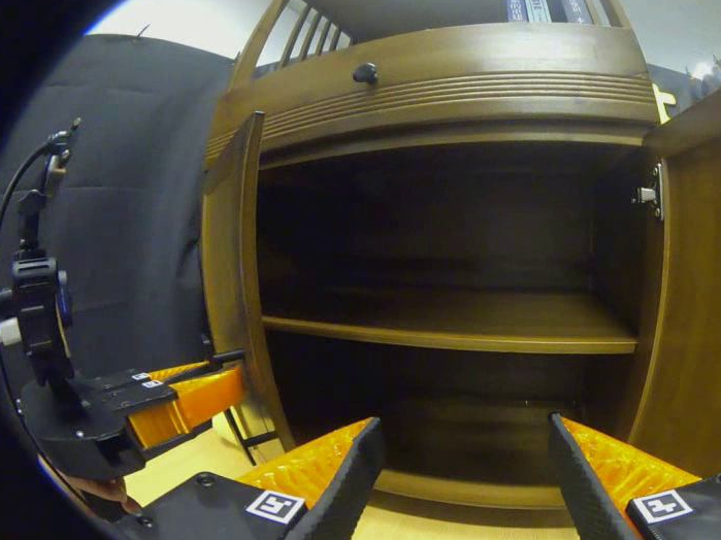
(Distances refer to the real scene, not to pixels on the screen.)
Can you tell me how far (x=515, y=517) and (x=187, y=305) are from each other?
3.267 feet

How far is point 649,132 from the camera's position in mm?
179

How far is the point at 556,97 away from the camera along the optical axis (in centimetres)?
22.1

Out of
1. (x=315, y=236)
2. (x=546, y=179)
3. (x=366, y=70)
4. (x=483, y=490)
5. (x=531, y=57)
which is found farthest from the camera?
(x=315, y=236)

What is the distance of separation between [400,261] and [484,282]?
0.182 metres

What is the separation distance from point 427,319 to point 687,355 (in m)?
0.288

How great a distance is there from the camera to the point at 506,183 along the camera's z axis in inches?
22.38

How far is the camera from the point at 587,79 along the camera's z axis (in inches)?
8.01

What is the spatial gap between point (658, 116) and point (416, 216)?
51.2 cm

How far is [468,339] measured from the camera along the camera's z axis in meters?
0.304

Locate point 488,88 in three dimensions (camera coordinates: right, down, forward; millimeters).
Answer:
(102, -196, 250)

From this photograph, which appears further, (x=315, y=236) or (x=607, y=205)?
(x=315, y=236)

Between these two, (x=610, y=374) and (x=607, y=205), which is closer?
(x=610, y=374)

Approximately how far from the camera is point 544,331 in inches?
11.74

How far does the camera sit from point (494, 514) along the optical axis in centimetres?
38.8

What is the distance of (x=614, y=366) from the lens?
11.64 inches

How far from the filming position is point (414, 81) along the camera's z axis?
0.932 ft

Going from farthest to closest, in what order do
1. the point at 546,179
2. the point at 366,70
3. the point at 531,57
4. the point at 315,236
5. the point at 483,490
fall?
the point at 315,236 → the point at 546,179 → the point at 483,490 → the point at 366,70 → the point at 531,57

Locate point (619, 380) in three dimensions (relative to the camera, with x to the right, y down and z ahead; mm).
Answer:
(282, 146, 268)

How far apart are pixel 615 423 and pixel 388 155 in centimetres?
43.9

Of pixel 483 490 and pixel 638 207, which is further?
pixel 483 490

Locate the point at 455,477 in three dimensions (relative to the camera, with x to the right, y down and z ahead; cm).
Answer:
(11.9, 36.8, 40.7)

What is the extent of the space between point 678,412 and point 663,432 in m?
0.033
